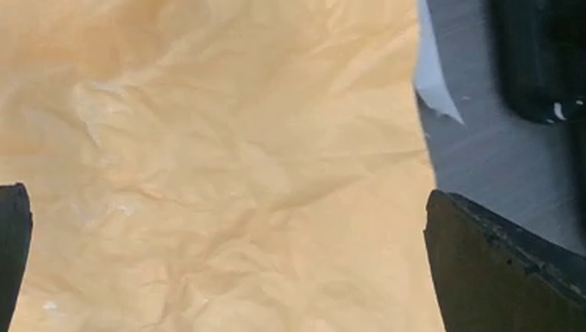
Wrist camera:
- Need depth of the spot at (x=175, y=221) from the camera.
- ~37.7cm
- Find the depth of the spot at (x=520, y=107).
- ~49.1cm
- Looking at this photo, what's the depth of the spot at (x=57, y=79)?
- ~34.7cm
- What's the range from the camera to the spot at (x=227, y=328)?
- ~38.6cm
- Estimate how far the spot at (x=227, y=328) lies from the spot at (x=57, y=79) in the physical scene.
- ~16.6cm
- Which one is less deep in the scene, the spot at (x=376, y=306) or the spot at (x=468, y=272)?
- The spot at (x=468, y=272)
